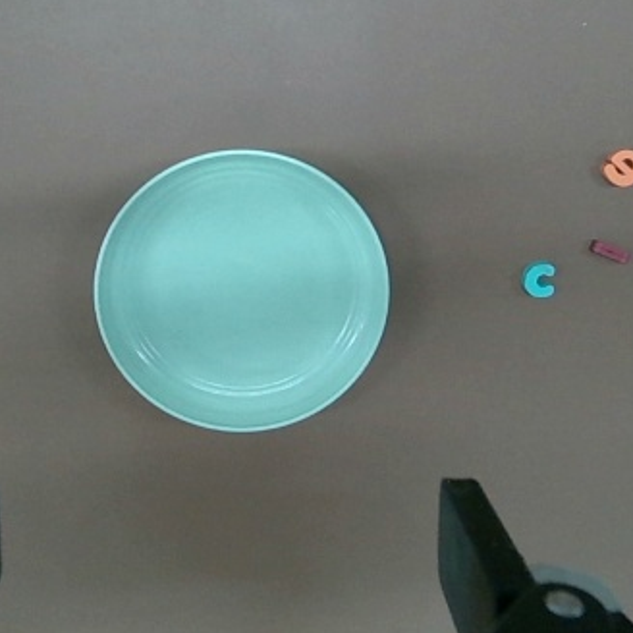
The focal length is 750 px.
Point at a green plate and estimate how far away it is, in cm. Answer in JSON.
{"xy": [244, 290], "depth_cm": 52.4}
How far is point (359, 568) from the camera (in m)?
0.57
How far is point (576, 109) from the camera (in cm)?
50.9
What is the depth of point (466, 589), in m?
0.13
